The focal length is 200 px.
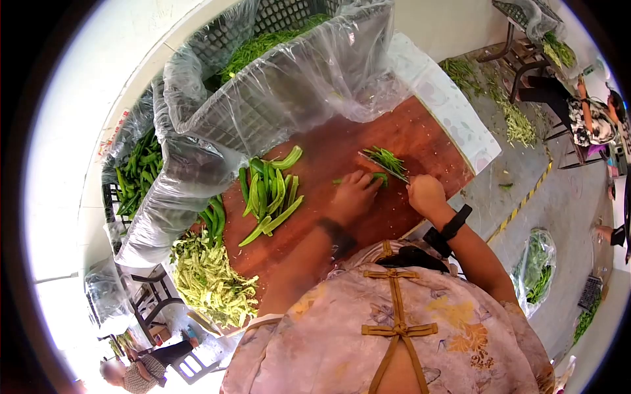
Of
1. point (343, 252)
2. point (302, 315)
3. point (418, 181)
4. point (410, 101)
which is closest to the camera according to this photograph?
point (302, 315)

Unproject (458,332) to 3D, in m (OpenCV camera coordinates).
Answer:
(0.136, 0.135, 0.158)

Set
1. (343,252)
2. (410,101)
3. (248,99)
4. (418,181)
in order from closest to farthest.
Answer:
1. (248,99)
2. (418,181)
3. (343,252)
4. (410,101)

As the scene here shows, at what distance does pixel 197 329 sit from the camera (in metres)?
1.233

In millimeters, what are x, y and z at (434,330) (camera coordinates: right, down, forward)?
(109, 132, 169)

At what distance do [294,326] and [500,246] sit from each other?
5.208ft

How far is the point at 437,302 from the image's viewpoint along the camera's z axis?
0.204m

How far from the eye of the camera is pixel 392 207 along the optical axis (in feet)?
1.600

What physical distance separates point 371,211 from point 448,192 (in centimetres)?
22.1

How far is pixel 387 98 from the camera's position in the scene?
1.488ft

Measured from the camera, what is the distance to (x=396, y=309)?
0.220 metres

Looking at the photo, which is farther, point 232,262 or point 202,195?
point 232,262

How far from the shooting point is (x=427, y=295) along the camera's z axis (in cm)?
22.2

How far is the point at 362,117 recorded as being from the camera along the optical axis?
0.462m

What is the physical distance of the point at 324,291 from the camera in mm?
255

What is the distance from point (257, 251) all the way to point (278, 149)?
28.8 centimetres

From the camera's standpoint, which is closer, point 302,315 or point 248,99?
point 302,315

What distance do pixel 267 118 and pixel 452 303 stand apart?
1.612 feet

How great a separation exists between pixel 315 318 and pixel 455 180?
1.576ft

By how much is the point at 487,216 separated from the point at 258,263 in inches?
55.60

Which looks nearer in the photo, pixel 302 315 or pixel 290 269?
pixel 302 315

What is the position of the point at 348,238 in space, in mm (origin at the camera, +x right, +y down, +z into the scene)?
(34, 68, 447)

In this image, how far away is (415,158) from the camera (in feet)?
1.584
